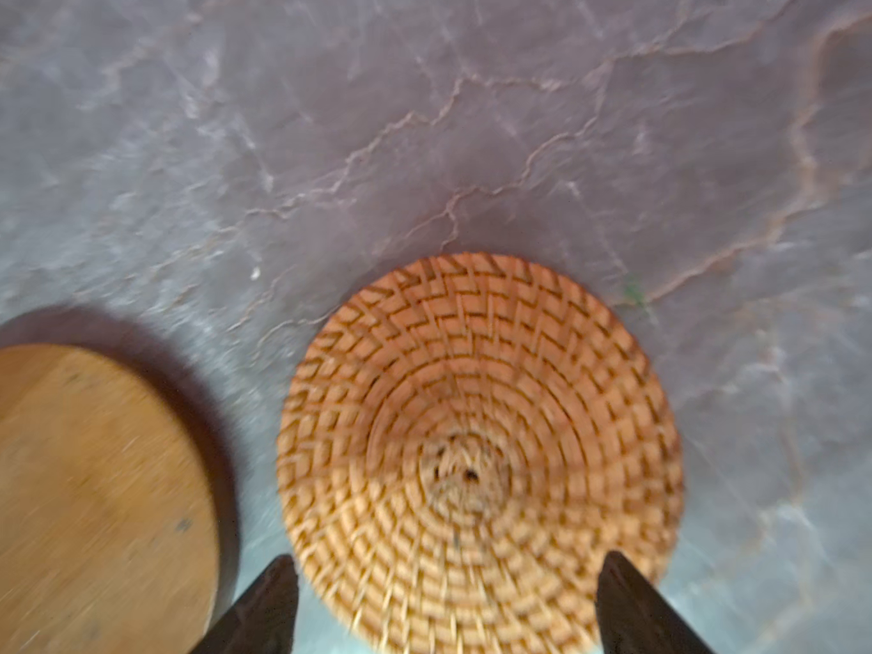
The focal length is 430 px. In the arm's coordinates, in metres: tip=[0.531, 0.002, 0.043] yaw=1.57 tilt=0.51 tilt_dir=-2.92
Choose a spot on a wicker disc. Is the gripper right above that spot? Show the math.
Wicker disc: at (474, 456)
Spot straight below the gripper: (454, 544)
Offset right in the image ≈ 0.006 m
Offset up in the image ≈ 0.022 m
Image right, in the arm's axes = (cos(yaw), sin(yaw)) = (cos(1.57), sin(1.57)) = (0.001, 1.000)
Image up, in the arm's axes = (-sin(yaw), cos(yaw)) = (-1.000, 0.001)
Move = offset right × image right + offset up × image up = 0.006 × (0.001, 1.000) + 0.022 × (-1.000, 0.001) = (-0.022, 0.006) m
Goal = tip + move = (0.531, 0.002) + (-0.022, 0.006) = (0.509, 0.008) m
Distance to move = √((-0.022)² + 0.006²) = 0.023 m
Lined up (within 0.02 m)? 0.023 ≥ 0.02, so no
